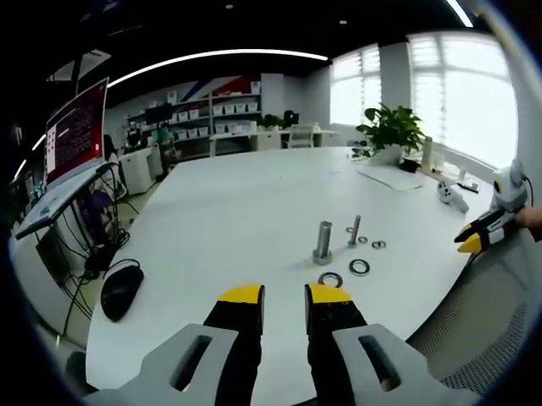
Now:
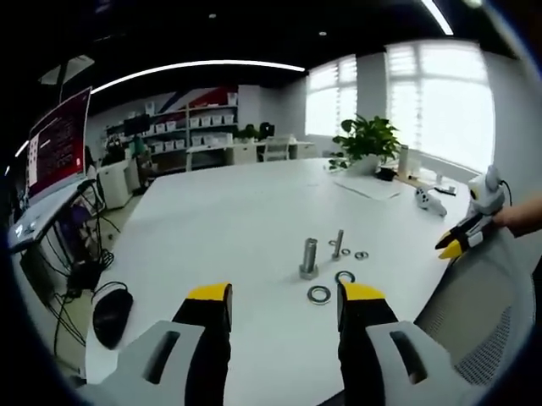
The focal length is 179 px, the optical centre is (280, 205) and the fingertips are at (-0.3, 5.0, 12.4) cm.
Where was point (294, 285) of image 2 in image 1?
[306, 270]
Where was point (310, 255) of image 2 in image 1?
[324, 240]
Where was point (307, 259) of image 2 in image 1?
[321, 243]
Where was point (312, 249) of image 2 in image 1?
[326, 232]
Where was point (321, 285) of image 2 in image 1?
[333, 272]
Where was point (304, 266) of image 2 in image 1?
[318, 251]
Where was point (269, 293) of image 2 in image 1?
[280, 278]
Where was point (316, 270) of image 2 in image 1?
[330, 256]
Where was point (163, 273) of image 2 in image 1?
[177, 253]
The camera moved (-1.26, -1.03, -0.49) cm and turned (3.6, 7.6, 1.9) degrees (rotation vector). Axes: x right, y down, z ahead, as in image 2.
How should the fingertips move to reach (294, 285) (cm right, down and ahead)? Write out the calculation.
Same point in image 1: (306, 270)
Lens distortion: small
Without the rotation = (306, 270) rotated by (-3.6, -7.6, -1.9) degrees = (285, 282)
Parallax in x = 285 - 294 = -9 px, too small to triangulate
Depth by eye ≈ 26.1 cm
Right of the camera ≈ 2.1 cm
Down from the camera ≈ 12.5 cm
From the fingertips = (right, down, depth) - fingertips = (2.1, 12.5, 26.1) - (-0.3, 5.0, 12.4) = (2.4, 7.5, 13.7) cm
Between the fingers? no
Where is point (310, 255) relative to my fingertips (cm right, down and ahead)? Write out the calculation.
Same point in image 1: (324, 240)
Lens distortion: small
Without the rotation = (324, 240) rotated by (-3.6, -7.6, -1.9) degrees = (301, 250)
Parallax in x = 301 - 310 = -9 px, too small to triangulate
Depth by eye ≈ 26.1 cm
Right of the camera ≈ 4.5 cm
Down from the camera ≈ 7.6 cm
From the fingertips = (right, down, depth) - fingertips = (4.5, 7.6, 26.1) - (-0.3, 5.0, 12.4) = (4.8, 2.6, 13.7) cm
Between the fingers? no
